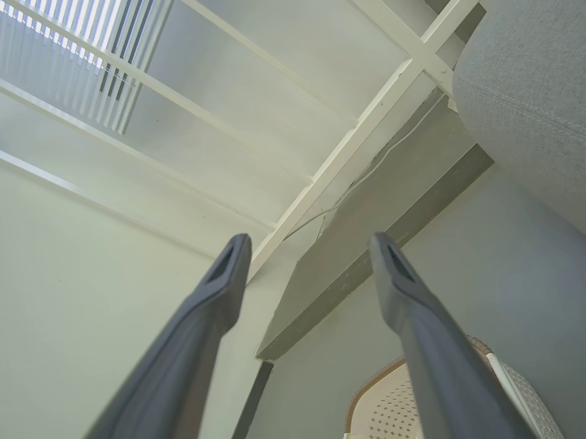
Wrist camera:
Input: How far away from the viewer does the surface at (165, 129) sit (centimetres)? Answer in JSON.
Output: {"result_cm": 90.7}
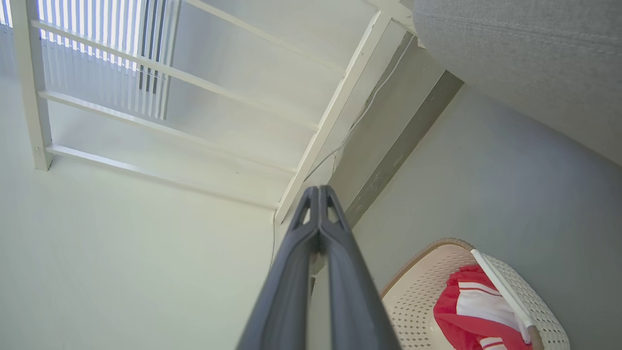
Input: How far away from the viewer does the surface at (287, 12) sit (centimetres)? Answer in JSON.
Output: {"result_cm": 76.2}
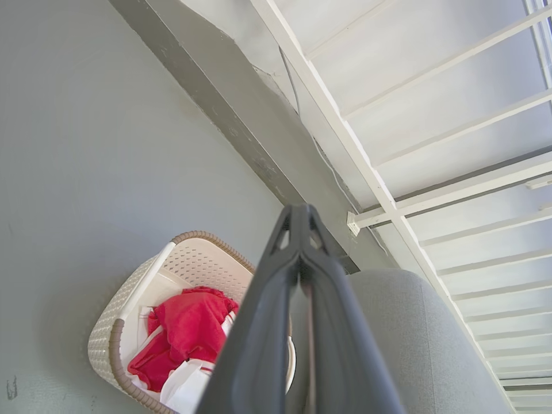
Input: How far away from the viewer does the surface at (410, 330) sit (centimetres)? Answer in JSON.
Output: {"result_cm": 58.0}
